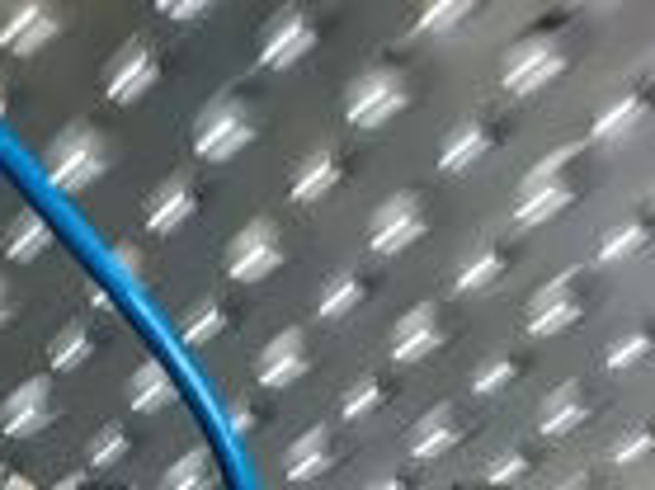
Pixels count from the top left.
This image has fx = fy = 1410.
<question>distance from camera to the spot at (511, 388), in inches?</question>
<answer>Around 8.5 in.</answer>
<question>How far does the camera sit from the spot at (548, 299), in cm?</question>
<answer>Around 20.6 cm.</answer>
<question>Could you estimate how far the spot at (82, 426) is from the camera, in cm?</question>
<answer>Around 21.5 cm.</answer>
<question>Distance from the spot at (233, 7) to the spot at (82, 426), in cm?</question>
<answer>Around 7.3 cm.</answer>
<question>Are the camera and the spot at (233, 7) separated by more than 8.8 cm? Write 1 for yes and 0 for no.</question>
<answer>1</answer>
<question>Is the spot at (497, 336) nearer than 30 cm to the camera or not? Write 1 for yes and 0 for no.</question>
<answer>1</answer>
